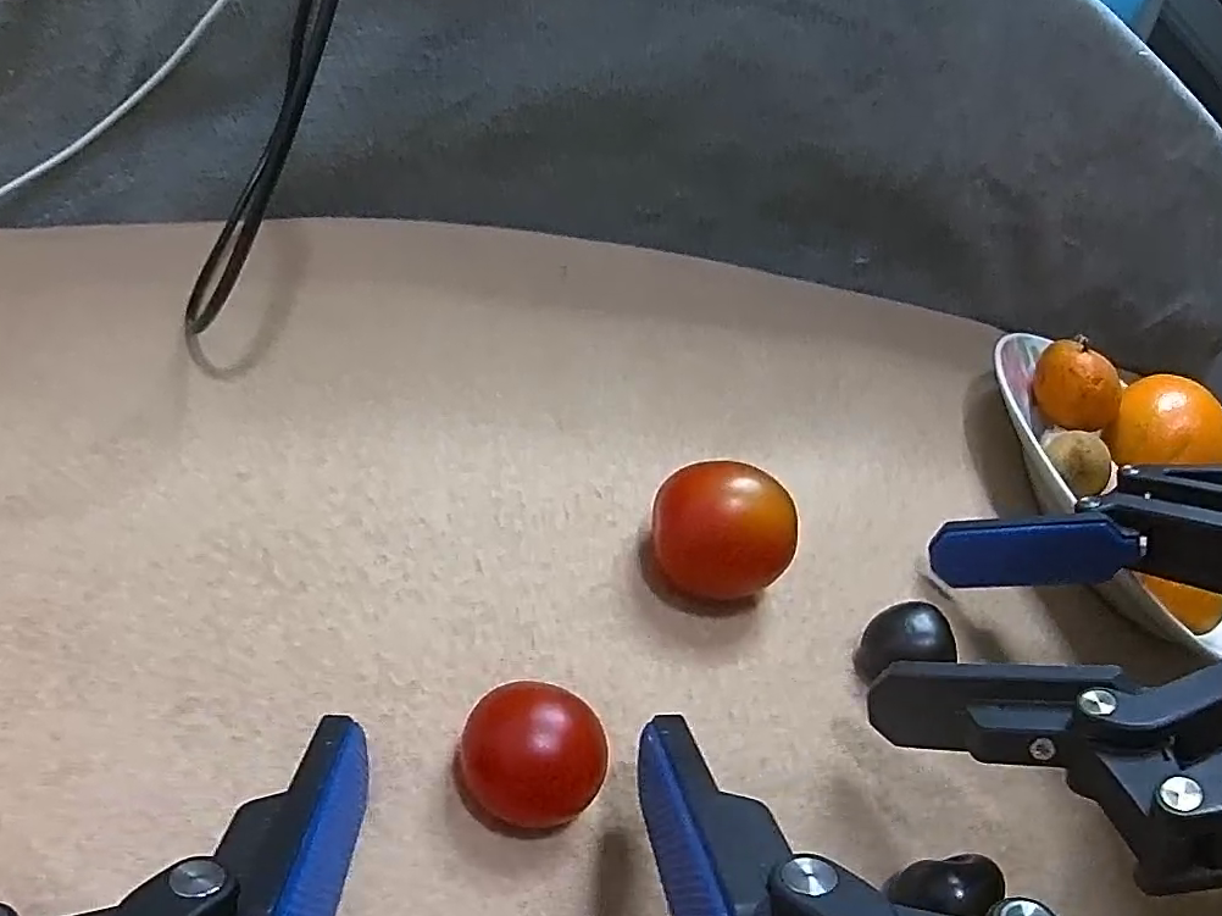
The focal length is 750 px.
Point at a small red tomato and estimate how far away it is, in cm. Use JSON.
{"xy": [534, 756], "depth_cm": 11.6}
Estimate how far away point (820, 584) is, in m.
0.177
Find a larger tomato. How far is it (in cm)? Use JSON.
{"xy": [723, 531], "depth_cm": 15.1}
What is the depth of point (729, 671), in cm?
15.5
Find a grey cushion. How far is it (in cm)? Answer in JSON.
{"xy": [520, 37], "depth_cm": 19.7}
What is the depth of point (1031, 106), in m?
0.222
